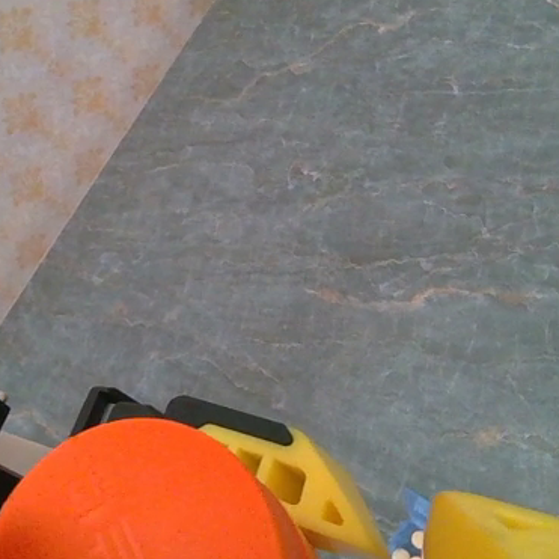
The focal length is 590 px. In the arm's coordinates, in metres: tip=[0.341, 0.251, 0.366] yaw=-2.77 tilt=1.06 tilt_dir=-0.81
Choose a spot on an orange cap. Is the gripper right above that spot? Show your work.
Orange cap: pixel (139, 547)
Where the gripper would land: (202, 519)
Error right in the image ~ -0.004 m
Error up in the image ~ -0.005 m
Image right, in the arm's axes = (cos(yaw), sin(yaw)) = (cos(-2.77), sin(-2.77)) = (-0.932, -0.363)
Image up, in the arm's axes = (-sin(yaw), cos(yaw)) = (0.363, -0.932)
Move = error right * image right + error up * image up = -0.004 * (-0.932, -0.363) + (-0.005) * (0.363, -0.932) = (0.002, 0.006) m
New position = tip + move = (0.341, 0.251) + (0.002, 0.006) = (0.343, 0.257) m
Distance to move = sqrt(0.002**2 + 0.006**2) = 0.006 m
Lined up (within 0.02 m)? 0.006 < 0.02, so yes
